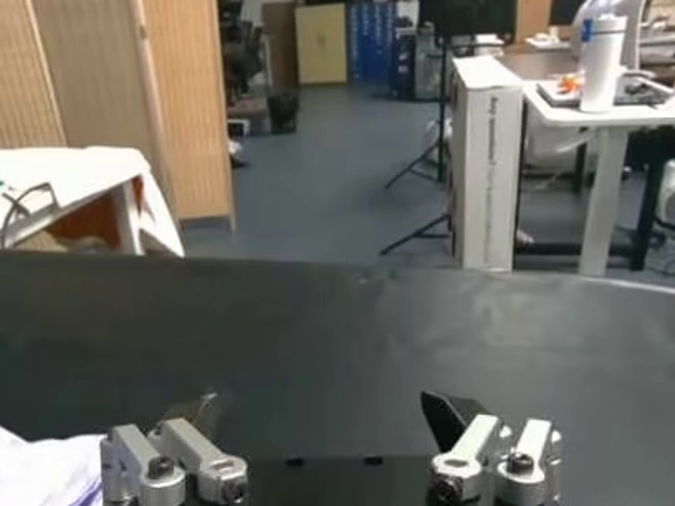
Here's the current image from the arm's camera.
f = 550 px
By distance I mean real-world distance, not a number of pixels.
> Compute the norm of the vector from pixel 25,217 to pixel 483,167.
The distance from pixel 25,217 to pixel 483,167 is 0.94 m.
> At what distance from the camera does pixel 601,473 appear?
Along the camera's viewing axis, pixel 601,473 is 0.34 m out.
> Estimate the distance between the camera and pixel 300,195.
Along the camera's viewing axis, pixel 300,195 is 3.46 m out.
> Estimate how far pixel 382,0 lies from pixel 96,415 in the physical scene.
The straight-line distance between pixel 96,415 and pixel 382,0 is 6.58 m.
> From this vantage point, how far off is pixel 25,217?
The range from the camera to pixel 25,217 is 0.92 m.
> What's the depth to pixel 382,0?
Seen from the camera, pixel 382,0 lies at a depth of 6.25 m.
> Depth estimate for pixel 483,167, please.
From the lens, pixel 483,167 is about 1.25 m away.
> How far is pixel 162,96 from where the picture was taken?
From the lens, pixel 162,96 is about 2.42 m away.
